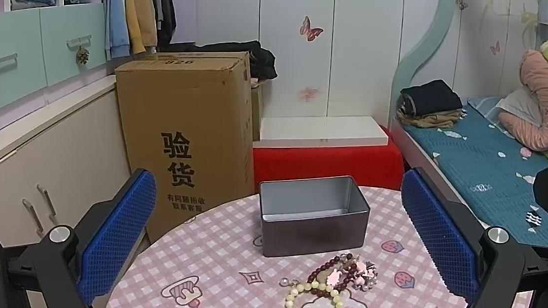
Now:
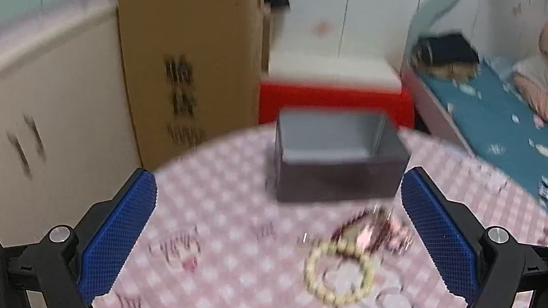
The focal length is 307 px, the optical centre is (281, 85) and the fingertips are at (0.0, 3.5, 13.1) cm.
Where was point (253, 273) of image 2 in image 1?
out of view
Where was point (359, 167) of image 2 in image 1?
[331, 222]
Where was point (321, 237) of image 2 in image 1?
[298, 280]
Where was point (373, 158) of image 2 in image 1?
[344, 214]
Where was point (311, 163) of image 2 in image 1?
[288, 220]
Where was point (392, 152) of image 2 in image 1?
[361, 209]
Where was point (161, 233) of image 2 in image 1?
[170, 281]
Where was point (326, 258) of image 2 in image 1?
[303, 296]
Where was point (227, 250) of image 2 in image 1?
[223, 292]
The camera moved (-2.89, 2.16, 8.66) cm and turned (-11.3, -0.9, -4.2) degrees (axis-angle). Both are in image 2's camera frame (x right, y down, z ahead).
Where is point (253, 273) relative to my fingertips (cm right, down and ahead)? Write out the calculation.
In image 1: out of view, so can't triangulate
Depth by eye ≈ 24.7 cm
Right of the camera ≈ -2.6 cm
Down from the camera ≈ 17.6 cm
From the fingertips = (right, down, depth) − fingertips = (-2.6, 17.6, 24.7) − (0.0, 3.5, 13.1) = (-2.6, 14.1, 11.6) cm
Between the fingers? no
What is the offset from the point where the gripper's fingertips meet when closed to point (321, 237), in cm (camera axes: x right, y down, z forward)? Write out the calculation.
In image 1: (298, 280)
Lens distortion: too large to triangulate
Depth by eye ≈ 29.1 cm
Right of the camera ≈ 4.1 cm
Down from the camera ≈ 15.9 cm
From the fingertips = (right, down, depth) − fingertips = (4.1, 15.9, 29.1) − (0.0, 3.5, 13.1) = (4.1, 12.4, 16.0) cm
Between the fingers? no
